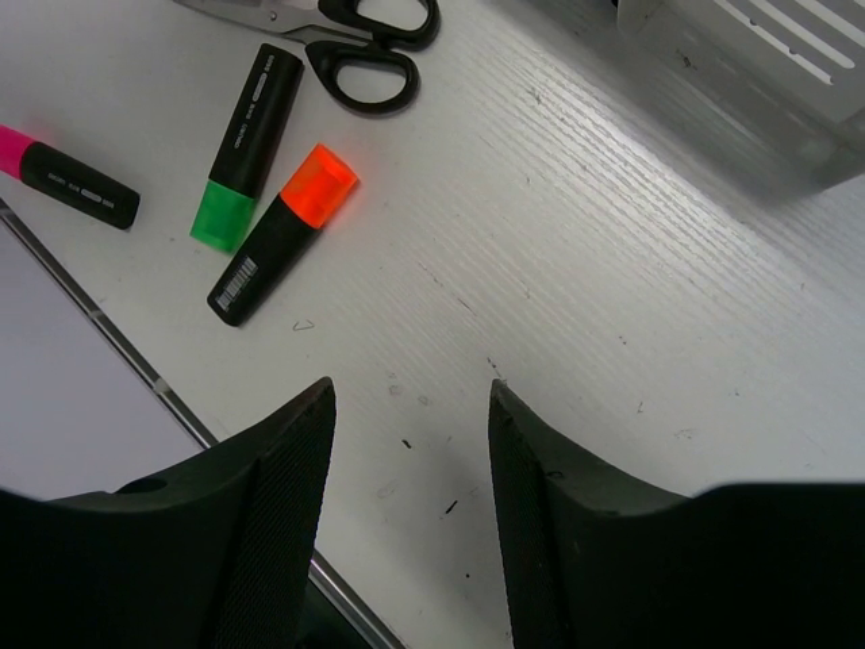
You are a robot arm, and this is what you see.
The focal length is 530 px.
hand lateral shift for the orange highlighter at (322, 183): Left 4.8 centimetres.
the white organizer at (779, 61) left-right offset relative to the gripper: Right 12.3 centimetres.
fingers to the green highlighter at (250, 142) forward along the approach axis: 15.9 centimetres.
distance, fingertips to the pink highlighter at (46, 169): 28.8 centimetres.
the scissors fingertip range: 19.6 centimetres.
fingertip plane to the white organizer: 10.3 centimetres.
the orange highlighter at (322, 183) depth from viewpoint: 25.5 centimetres.
